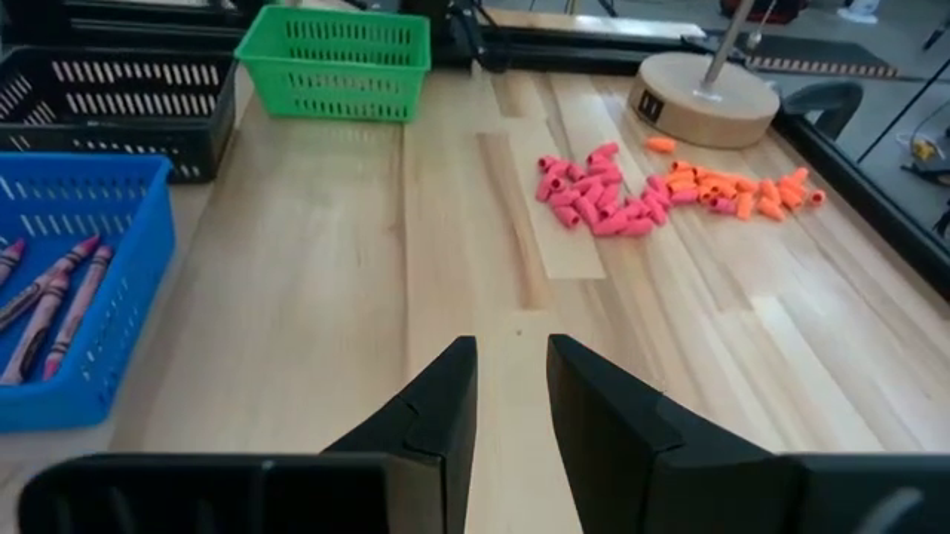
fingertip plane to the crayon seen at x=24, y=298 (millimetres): 139
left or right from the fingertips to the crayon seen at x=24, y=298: left
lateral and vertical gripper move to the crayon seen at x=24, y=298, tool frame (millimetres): left by 253 and down by 49
